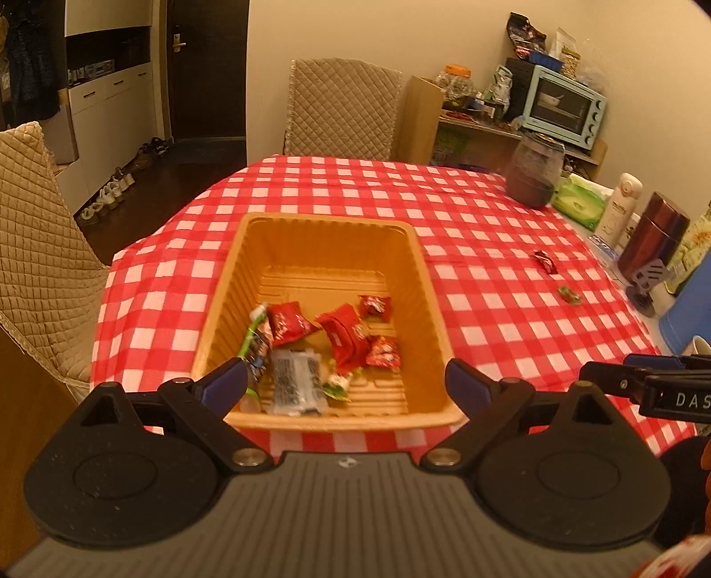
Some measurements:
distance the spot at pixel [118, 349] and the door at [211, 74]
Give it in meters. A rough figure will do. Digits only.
3.04
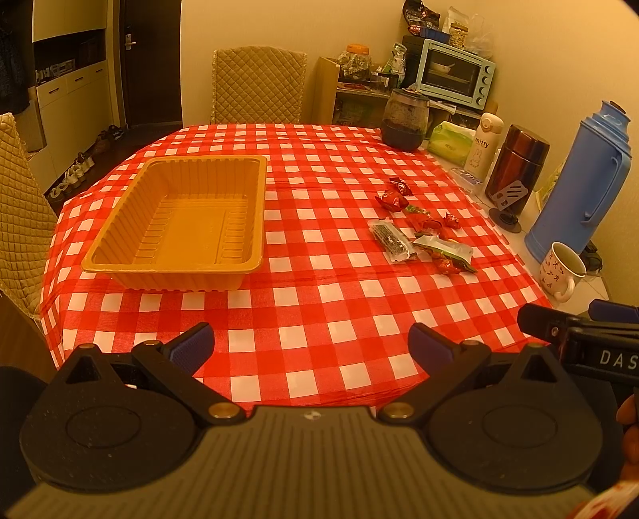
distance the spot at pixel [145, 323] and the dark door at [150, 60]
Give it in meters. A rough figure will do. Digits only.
3.27
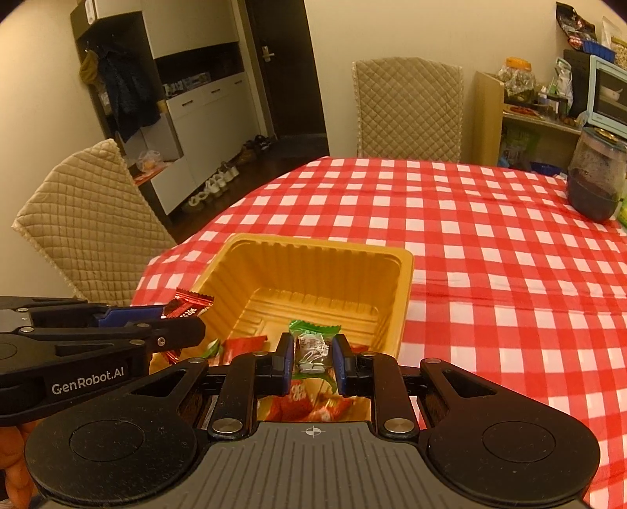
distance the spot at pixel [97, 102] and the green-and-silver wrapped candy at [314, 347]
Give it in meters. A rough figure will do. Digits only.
2.37
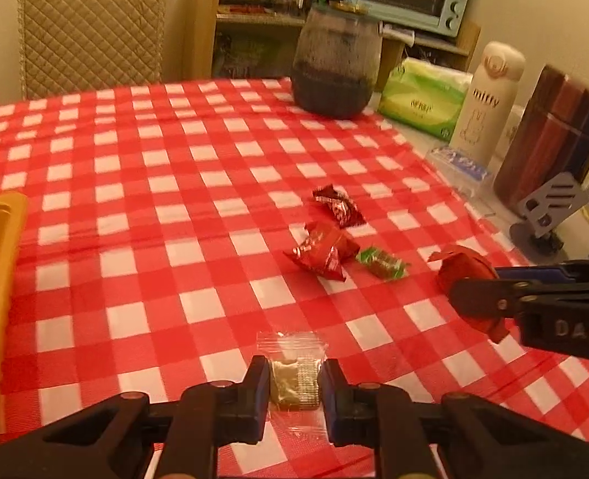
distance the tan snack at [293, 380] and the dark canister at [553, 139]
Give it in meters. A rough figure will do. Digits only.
0.46
